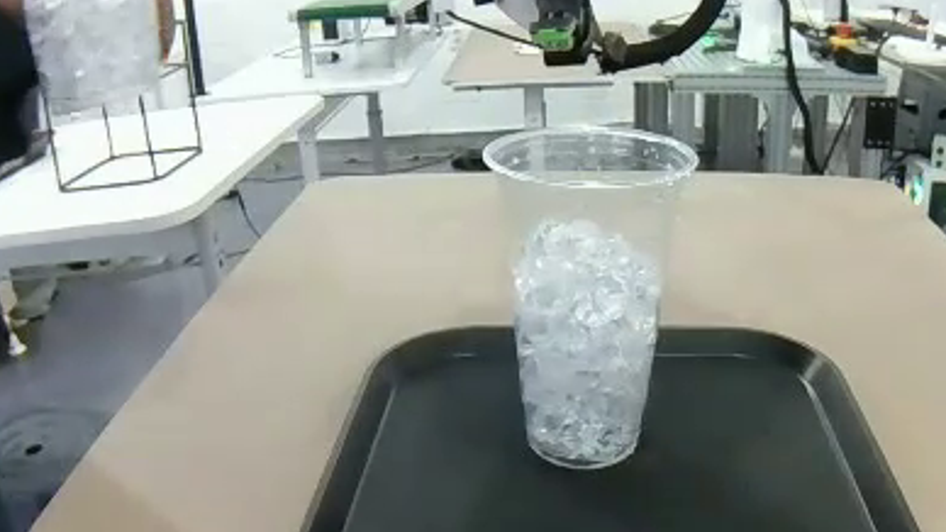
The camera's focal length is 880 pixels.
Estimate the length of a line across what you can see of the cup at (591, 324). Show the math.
Actual span ≈ 16.0 cm
Edge pixels: (591, 128), (591, 467)
Span in pixels = 467 − 128 = 339 px
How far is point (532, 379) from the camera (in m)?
0.408
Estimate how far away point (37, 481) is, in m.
1.291
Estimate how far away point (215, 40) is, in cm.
335.0
